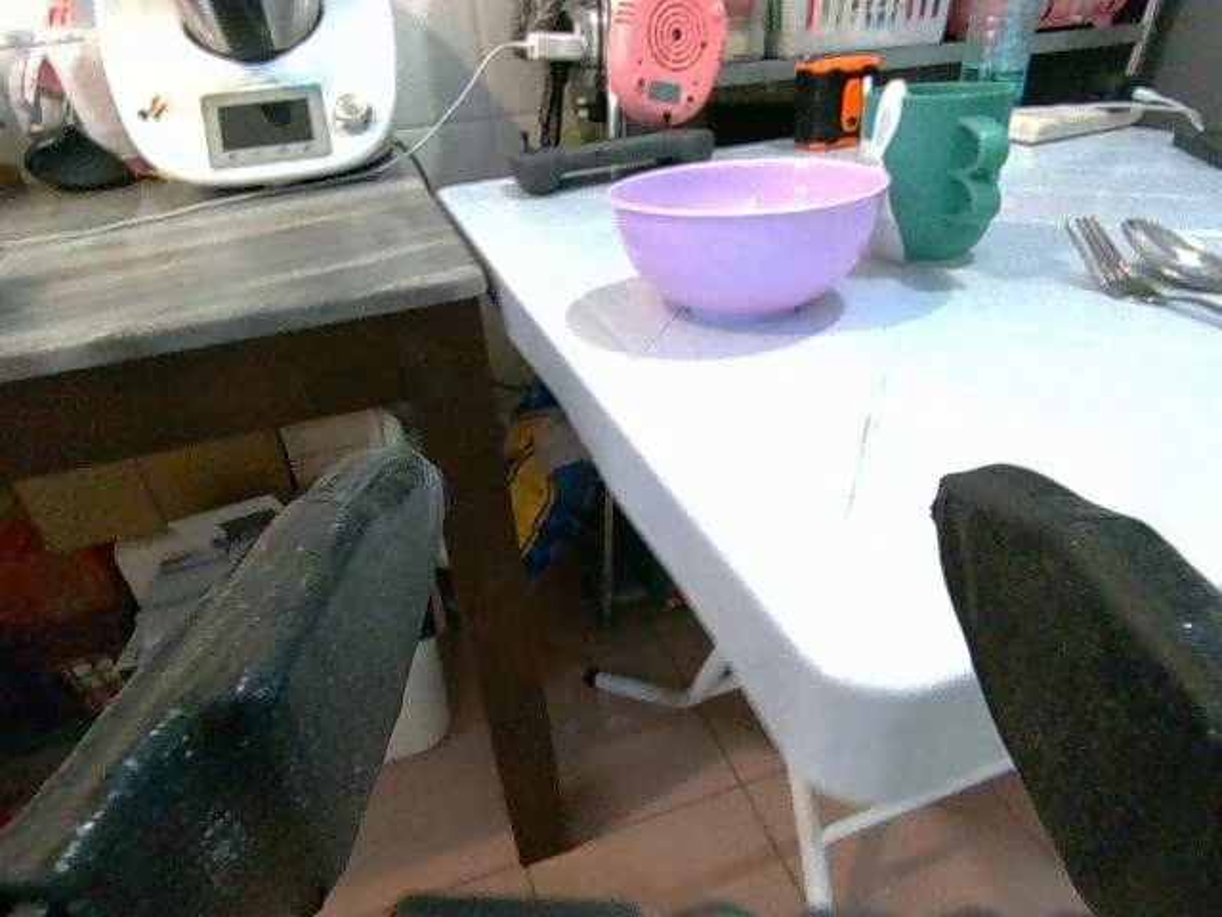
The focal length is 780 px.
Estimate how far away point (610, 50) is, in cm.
78.1
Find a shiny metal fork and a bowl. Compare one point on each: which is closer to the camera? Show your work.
Shiny metal fork: at (1117, 276), depth ≈ 40.4 cm
Bowl: at (736, 237), depth ≈ 34.0 cm
Depths: 34.0 < 40.4
Closer: bowl
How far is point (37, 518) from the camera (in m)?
0.971
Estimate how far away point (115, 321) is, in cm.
48.9
